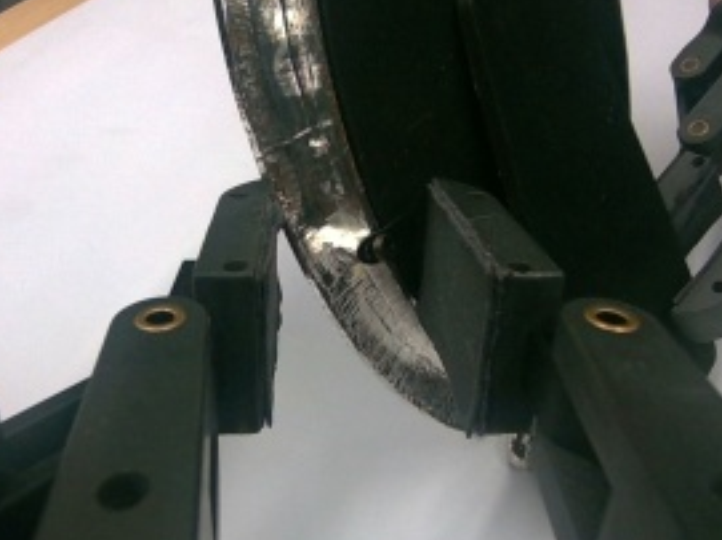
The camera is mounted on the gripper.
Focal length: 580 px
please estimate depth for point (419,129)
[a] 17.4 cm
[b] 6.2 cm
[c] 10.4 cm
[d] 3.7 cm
c
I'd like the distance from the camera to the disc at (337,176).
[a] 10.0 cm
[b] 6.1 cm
a
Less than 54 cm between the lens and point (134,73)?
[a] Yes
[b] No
a
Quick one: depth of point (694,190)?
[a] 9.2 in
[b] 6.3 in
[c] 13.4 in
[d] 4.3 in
b
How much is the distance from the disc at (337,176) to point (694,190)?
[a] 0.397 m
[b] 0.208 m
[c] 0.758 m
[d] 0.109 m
d
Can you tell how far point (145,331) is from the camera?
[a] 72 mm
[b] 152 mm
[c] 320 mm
a
